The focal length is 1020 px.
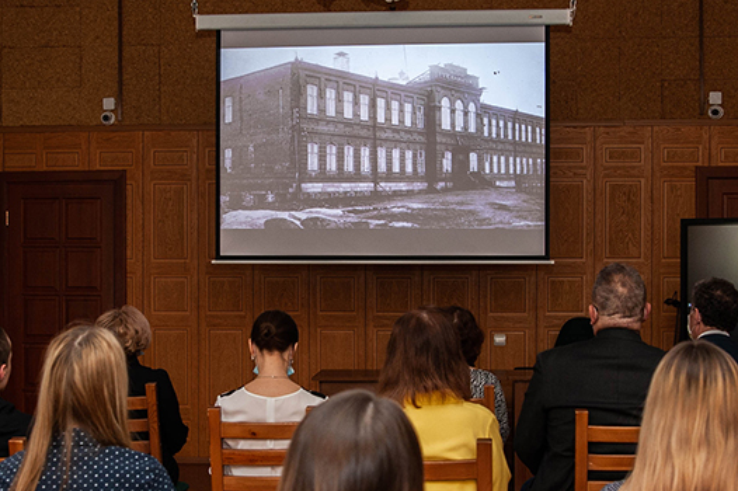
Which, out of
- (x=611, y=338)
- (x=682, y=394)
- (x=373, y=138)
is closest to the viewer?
(x=682, y=394)

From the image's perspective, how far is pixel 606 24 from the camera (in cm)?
778

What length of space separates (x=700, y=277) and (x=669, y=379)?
16.7 feet

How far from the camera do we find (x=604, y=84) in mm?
7772

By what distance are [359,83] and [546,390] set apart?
4.32 m

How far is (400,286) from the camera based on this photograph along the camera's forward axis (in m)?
7.82

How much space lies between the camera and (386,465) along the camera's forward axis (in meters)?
1.35

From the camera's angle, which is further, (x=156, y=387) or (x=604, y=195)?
(x=604, y=195)

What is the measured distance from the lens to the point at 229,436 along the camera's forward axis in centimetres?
319

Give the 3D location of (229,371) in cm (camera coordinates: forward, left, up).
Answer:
(791, 108, -98)

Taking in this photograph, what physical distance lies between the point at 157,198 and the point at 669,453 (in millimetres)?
6474

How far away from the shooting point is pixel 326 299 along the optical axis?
7873 millimetres

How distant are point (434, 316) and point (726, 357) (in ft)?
3.51

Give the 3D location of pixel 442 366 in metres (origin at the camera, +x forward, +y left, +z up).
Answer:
(2.97, -0.21, -0.35)

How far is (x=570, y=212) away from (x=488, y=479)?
17.6 ft

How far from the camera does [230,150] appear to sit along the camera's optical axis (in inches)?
299

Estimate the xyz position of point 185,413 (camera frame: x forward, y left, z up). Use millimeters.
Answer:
(8012, 1442, -1322)

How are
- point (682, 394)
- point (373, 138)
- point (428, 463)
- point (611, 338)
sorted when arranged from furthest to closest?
point (373, 138) > point (611, 338) > point (428, 463) > point (682, 394)

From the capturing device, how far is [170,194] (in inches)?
317

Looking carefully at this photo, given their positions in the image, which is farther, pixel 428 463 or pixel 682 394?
pixel 428 463

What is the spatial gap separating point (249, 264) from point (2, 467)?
5322mm

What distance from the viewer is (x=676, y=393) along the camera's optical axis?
206cm

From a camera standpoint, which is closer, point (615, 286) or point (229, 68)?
point (615, 286)
